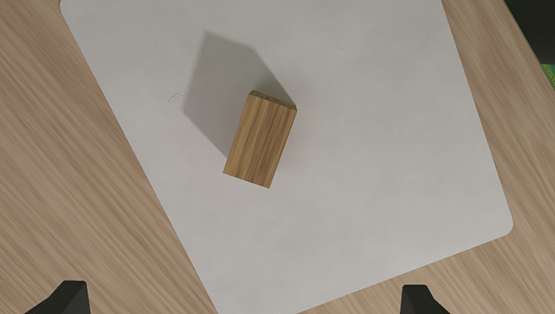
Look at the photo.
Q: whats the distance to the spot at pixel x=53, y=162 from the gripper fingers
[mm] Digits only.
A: 270
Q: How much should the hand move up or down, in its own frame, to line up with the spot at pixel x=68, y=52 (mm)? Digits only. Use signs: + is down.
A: -54
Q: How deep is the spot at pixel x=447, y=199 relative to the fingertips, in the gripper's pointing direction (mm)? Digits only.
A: 213
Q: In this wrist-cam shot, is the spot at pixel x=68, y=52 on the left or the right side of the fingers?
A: left
